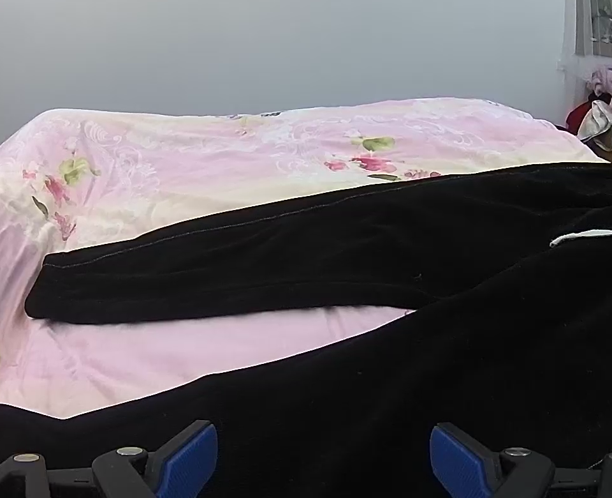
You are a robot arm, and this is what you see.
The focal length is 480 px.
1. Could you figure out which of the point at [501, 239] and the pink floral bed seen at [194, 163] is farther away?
The pink floral bed seen at [194, 163].
